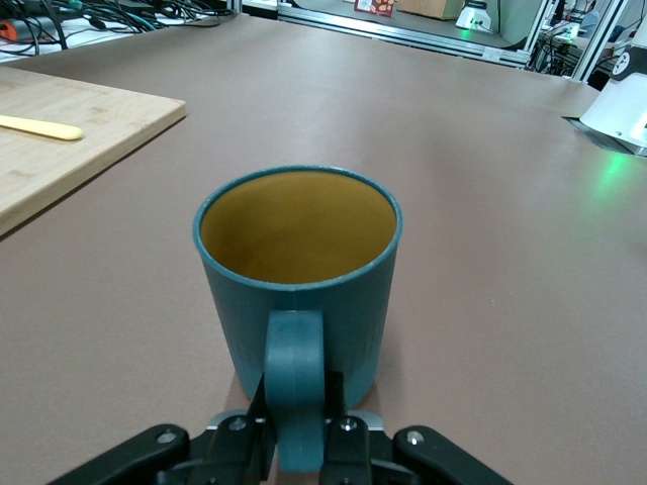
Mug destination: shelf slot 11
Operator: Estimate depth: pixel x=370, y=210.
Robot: About 17.0 centimeters.
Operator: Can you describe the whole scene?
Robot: A mug stands on a brownish table, with a black gripper around its handle at the bottom of the view. A board with a pale yellow utensil on it is at the left. Cables, metal framing and white robot bases are visible toward the back and right.
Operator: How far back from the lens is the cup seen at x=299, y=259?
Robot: About 19.3 centimeters.
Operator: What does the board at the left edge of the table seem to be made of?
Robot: Light-coloured wood or bamboo.
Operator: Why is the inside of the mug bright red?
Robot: It isn't red; it's mustard yellow.
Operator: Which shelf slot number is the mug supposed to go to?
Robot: The mug should go to shelf slot 11.
